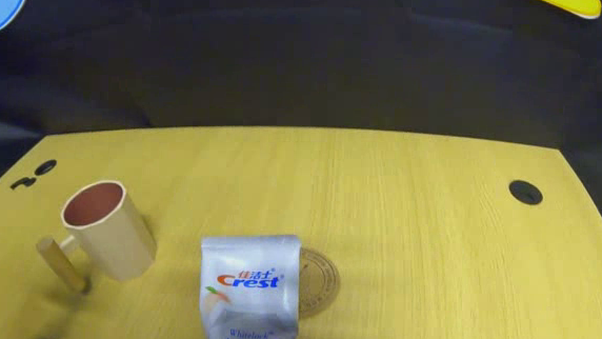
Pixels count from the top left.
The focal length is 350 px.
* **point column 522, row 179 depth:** 446 mm
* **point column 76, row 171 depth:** 527 mm
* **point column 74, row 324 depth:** 260 mm
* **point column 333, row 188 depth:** 445 mm
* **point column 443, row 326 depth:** 265 mm
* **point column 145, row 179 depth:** 488 mm
